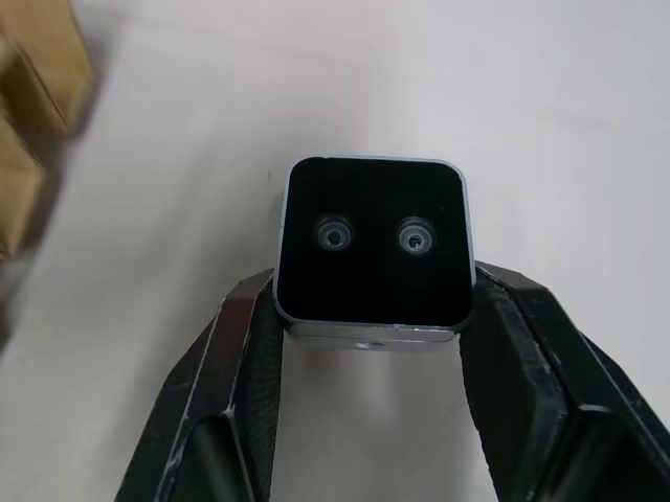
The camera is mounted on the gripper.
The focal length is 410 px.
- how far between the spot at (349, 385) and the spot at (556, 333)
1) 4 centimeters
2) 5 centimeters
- 2)
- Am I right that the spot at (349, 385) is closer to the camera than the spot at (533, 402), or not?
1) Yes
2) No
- 2)
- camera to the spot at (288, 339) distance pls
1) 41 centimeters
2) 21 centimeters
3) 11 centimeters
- 3)
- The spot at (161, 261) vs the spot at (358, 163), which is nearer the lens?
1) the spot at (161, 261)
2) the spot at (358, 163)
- 2)
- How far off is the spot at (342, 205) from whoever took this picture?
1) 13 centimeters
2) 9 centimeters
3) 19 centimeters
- 2)
